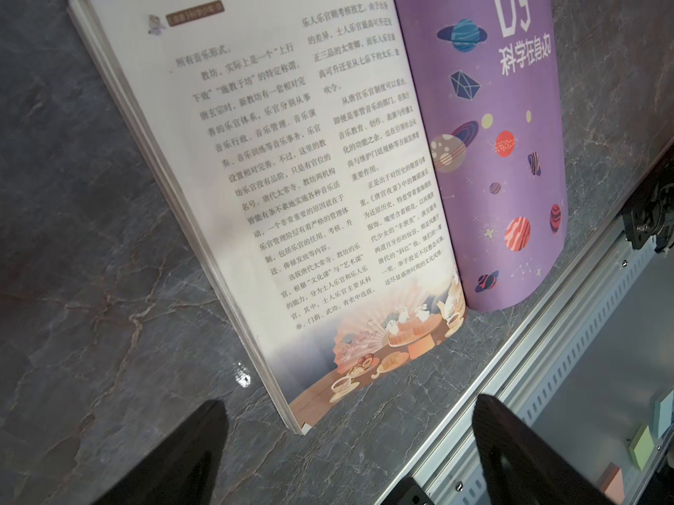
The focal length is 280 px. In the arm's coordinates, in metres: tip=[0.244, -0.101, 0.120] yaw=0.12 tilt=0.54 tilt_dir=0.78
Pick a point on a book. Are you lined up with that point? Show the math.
Book: at (349, 139)
Going straight down, the gripper lands at: (282, 305)
Error right in the image ≈ 0.047 m
Error up in the image ≈ 0.105 m
Image right, in the arm's axes = (cos(yaw), sin(yaw)) = (cos(0.12), sin(0.12)) = (0.993, 0.120)
Image up, in the arm's axes = (-sin(yaw), cos(yaw)) = (-0.120, 0.993)
Move = error right · image right + error up · image up = 0.047 · (0.993, 0.120) + 0.105 · (-0.120, 0.993) = (0.034, 0.110) m
Goal = tip + move = (0.244, -0.101) + (0.034, 0.110) = (0.278, 0.009) m
Distance to move = √(0.034² + 0.110²) = 0.115 m
Lined up (within 0.02 m)? 0.115 ≥ 0.02, so no
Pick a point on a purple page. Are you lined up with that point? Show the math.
Purple page: at (481, 46)
Going straight down, the gripper lands at: (282, 305)
Error right in the image ≈ 0.126 m
Error up in the image ≈ 0.160 m
Image right, in the arm's axes = (cos(yaw), sin(yaw)) = (cos(0.12), sin(0.12)) = (0.993, 0.120)
Image up, in the arm's axes = (-sin(yaw), cos(yaw)) = (-0.120, 0.993)
Move = error right · image right + error up · image up = 0.126 · (0.993, 0.120) + 0.160 · (-0.120, 0.993) = (0.106, 0.174) m
Goal = tip + move = (0.244, -0.101) + (0.106, 0.174) = (0.350, 0.073) m
Distance to move = √(0.106² + 0.174²) = 0.204 m
Lined up (within 0.02 m)? 0.204 ≥ 0.02, so no
